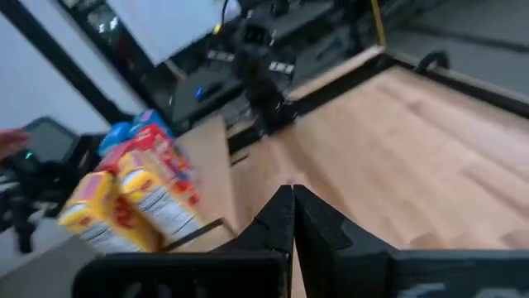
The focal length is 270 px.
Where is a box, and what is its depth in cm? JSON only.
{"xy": [100, 215], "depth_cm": 30.6}
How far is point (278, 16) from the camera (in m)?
1.299
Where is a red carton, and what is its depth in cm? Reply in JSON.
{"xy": [153, 143], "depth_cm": 39.7}
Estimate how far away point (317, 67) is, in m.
3.232
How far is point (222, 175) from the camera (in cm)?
45.9
